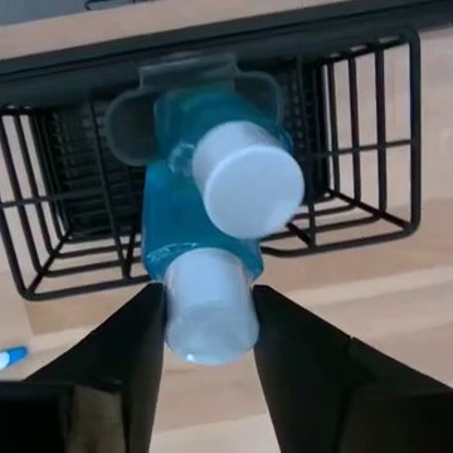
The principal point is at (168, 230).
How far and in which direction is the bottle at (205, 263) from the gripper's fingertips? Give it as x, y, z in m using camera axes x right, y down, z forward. (-0.001, -0.011, -0.008)
